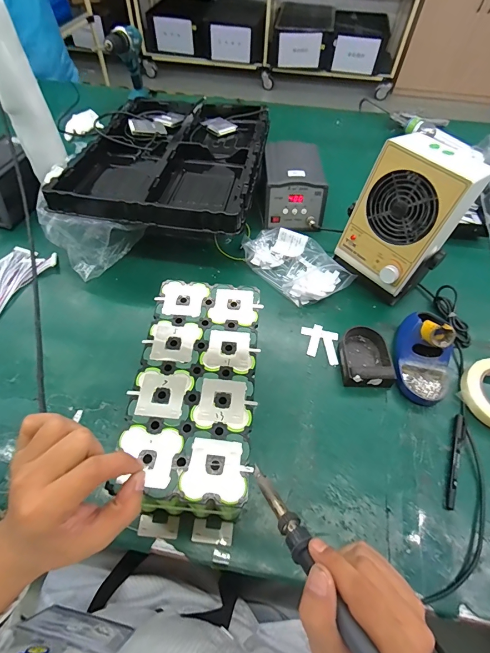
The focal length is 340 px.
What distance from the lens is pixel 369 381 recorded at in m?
0.538

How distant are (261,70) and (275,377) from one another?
260.8 centimetres

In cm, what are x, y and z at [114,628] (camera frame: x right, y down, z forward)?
(-13.5, 31.1, 35.7)

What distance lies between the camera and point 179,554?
0.419 m

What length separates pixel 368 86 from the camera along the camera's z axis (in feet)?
7.609

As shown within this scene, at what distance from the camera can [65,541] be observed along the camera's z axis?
24.1cm

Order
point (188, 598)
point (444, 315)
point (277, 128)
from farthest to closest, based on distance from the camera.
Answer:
point (277, 128) → point (444, 315) → point (188, 598)

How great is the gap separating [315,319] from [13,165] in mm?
674

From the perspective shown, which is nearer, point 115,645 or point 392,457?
point 115,645

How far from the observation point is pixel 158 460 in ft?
1.139

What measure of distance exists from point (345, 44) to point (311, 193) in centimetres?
213.6

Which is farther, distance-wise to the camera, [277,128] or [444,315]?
[277,128]

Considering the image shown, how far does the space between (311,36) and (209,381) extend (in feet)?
8.510

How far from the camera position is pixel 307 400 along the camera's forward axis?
1.755 feet

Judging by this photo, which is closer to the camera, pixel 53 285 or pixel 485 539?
pixel 485 539

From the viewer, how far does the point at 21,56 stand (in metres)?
0.562

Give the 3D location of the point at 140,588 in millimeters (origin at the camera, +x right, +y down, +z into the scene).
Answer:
(-152, 382, 503)

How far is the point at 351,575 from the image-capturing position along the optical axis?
0.235 metres

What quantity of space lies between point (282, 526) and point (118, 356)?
38.6 centimetres

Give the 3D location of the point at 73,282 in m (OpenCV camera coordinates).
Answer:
(-0.328, -0.084, 0.646)

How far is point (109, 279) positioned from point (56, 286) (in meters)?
0.099

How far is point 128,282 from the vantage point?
0.649m

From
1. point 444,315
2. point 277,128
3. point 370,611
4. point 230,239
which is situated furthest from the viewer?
point 277,128
